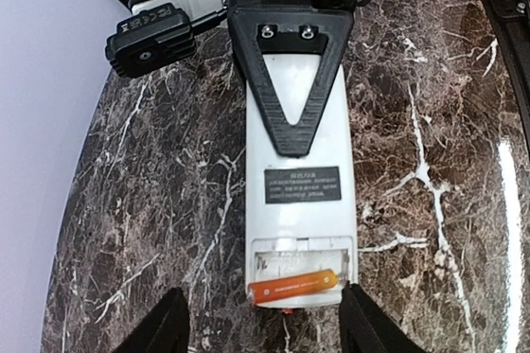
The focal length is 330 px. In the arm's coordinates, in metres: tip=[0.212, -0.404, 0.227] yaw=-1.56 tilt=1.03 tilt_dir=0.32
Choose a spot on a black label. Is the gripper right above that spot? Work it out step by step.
Black label: pixel (304, 185)
Where the gripper would land: (319, 300)
Error right in the image ≈ 0.002 m
Error up in the image ≈ 0.054 m
Image right, in the arm's axes = (cos(yaw), sin(yaw)) = (cos(-1.56), sin(-1.56)) = (0.011, -1.000)
Image up, in the arm's axes = (-sin(yaw), cos(yaw)) = (1.000, 0.011)
Move = error right · image right + error up · image up = 0.002 · (0.011, -1.000) + 0.054 · (1.000, 0.011) = (0.054, -0.001) m
Target = tip + move = (0.212, -0.404) + (0.054, -0.001) = (0.266, -0.405) m
Length of the move = √(0.054² + (-0.001)²) = 0.054 m
Lined up (within 0.02 m)? 0.054 ≥ 0.02, so no
